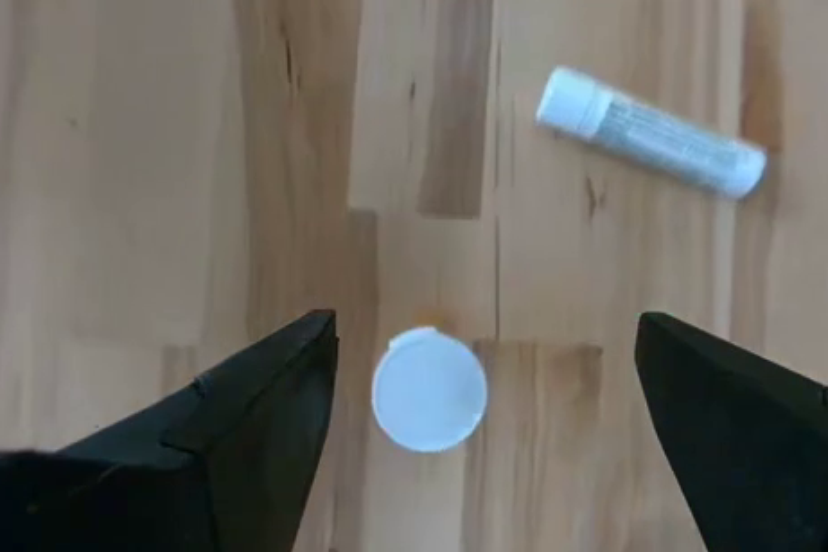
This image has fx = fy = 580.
Cutting a strip off one side of this photo to lose the white cap near column 449, row 376 but keep the small bottle near column 590, row 110, which side should I cut, right or left?
left

Would pushing the small bottle near column 590, row 110 toward the white cap near column 449, row 376 send it rightward in this image?
no

